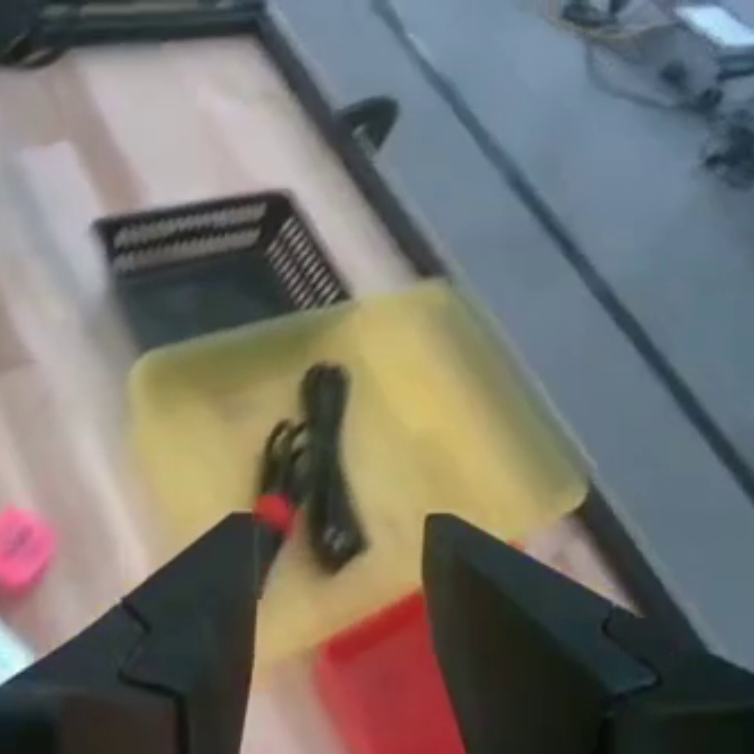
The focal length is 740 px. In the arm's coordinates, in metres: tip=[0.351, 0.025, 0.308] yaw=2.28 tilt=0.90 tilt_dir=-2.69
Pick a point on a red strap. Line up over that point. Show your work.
Red strap: at (273, 512)
Going straight down, the gripper lands at: (104, 736)
Gap right in the picture: about 0.083 m
Gap up in the picture: about 0.123 m
Picture right, in the arm's axes = (cos(yaw), sin(yaw)) = (cos(2.28), sin(2.28)) = (-0.651, 0.759)
Picture up, in the arm's axes = (-sin(yaw), cos(yaw)) = (-0.759, -0.651)
Move = gap right * picture right + gap up * picture up = 0.083 * (-0.651, 0.759) + 0.123 * (-0.759, -0.651) = (-0.147, -0.017) m
Goal = tip + move = (0.351, 0.025) + (-0.147, -0.017) = (0.204, 0.008) m
Length of the move = sqrt((-0.147)^2 + (-0.017)^2) = 0.148 m
Lined up before moving (within 0.02 m)? 0.148 >= 0.02, so no
